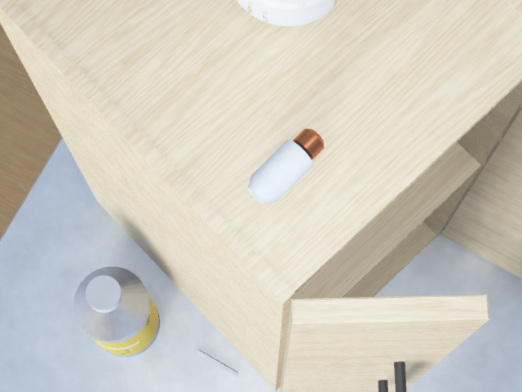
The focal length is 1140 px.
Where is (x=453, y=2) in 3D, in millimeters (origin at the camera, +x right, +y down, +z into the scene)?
(116, -116, 686)

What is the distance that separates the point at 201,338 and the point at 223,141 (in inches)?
19.58

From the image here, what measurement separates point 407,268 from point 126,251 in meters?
0.283

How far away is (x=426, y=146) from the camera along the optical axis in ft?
2.170

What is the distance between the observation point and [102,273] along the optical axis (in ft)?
3.319

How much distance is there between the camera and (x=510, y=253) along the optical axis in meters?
1.086

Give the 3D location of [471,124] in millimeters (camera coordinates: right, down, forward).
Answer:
(123, -42, 665)

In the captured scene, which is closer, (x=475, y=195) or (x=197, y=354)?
(x=475, y=195)

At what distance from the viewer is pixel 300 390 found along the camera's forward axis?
0.998 m

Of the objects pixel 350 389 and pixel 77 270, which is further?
pixel 77 270

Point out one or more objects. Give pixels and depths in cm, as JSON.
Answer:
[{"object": "plug", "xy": [285, 167], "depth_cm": 63.7}]

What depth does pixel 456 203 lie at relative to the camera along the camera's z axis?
1.027 m

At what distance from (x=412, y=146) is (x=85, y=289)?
435 millimetres

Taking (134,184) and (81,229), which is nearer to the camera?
(134,184)

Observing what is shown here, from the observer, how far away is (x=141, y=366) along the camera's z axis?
112.1 centimetres

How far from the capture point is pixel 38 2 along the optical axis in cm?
68.6

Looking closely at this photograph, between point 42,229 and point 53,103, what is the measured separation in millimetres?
349

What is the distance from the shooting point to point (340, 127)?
665 millimetres
